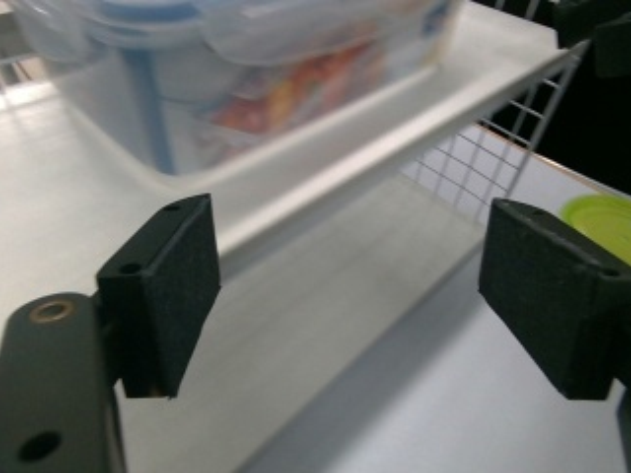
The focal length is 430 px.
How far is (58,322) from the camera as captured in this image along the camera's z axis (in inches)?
2.73

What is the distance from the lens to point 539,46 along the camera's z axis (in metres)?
0.274

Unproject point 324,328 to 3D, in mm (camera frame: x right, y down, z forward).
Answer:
(7, 72, 337)

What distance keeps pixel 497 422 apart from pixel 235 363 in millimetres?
196

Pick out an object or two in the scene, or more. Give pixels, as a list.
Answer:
- blue-rimmed lid (148, 8)

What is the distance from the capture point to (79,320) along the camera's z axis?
7.0 cm

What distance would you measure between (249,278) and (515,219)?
0.954ft

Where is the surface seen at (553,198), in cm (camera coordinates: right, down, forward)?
(27.3, -4.4, 48.5)

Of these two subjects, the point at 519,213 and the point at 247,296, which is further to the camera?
the point at 247,296

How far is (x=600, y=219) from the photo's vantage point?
0.423 m

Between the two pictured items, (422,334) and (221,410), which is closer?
(221,410)

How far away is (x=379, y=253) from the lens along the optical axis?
1.291 ft

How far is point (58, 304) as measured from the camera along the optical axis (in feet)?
0.243

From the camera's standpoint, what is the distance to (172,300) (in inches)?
3.25

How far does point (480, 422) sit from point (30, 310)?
1.029 ft

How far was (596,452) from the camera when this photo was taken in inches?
11.69

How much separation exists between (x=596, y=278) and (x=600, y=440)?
1.021 ft

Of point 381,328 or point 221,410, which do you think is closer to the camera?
point 221,410
